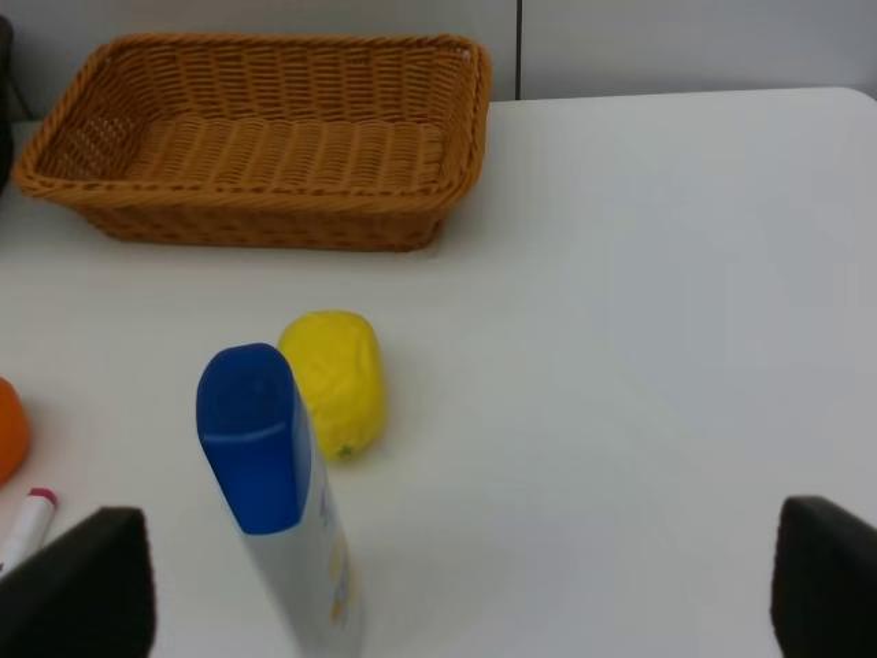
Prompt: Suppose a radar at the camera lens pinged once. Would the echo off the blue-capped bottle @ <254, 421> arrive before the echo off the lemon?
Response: Yes.

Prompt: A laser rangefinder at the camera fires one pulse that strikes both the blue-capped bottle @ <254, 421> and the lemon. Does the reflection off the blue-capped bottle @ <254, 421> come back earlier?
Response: Yes.

